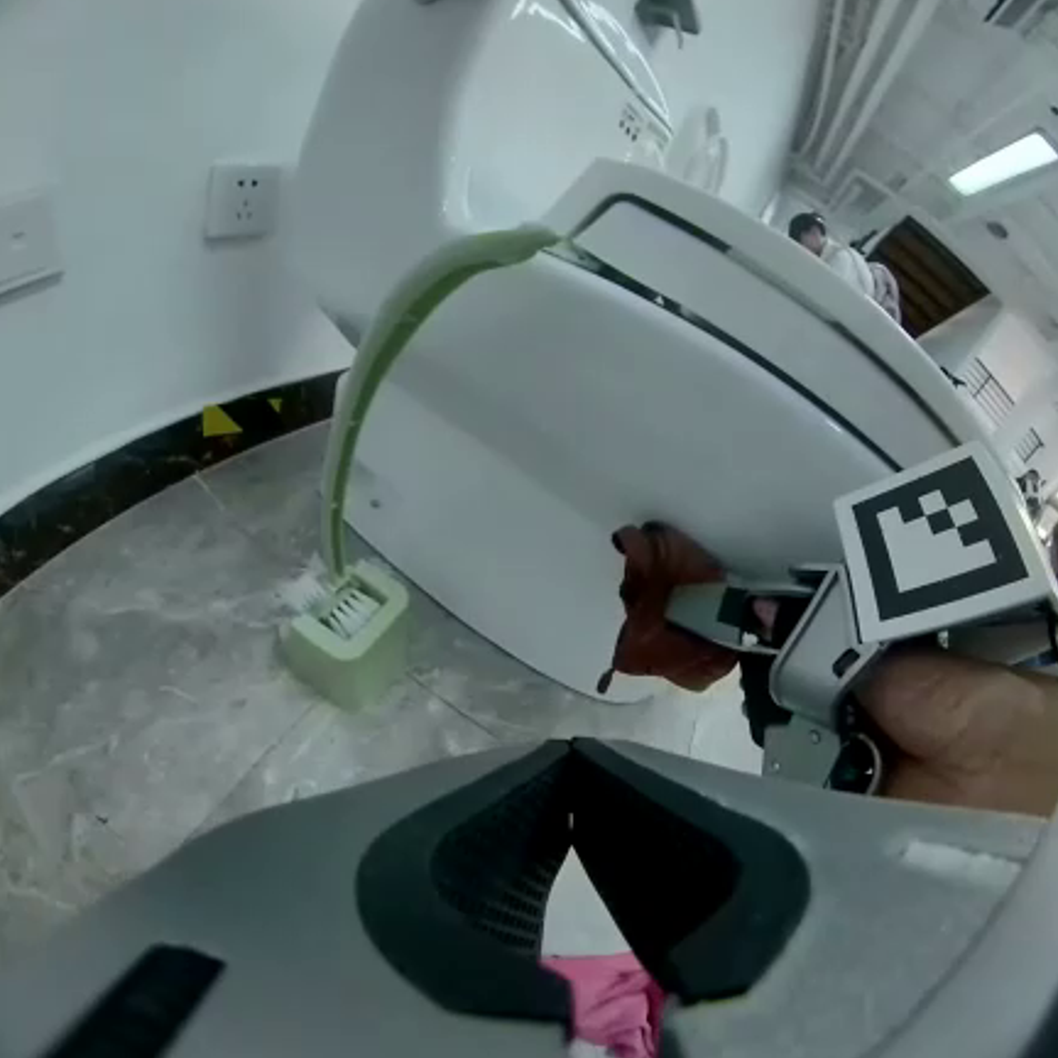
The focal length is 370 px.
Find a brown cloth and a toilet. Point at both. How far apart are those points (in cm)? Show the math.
Brown cloth: at (664, 559), depth ≈ 22.5 cm
Toilet: at (677, 368), depth ≈ 16.9 cm
Offset in the image plane ≈ 9.6 cm
Depth offset = 22.5 − 16.9 = 5.6 cm
Straight-line distance = √(offset in the image plane² + depth offset²) = √(9.6² + 5.6²) = 11.1 cm
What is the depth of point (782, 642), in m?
0.147
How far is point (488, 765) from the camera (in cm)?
8.6
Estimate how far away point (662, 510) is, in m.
0.230
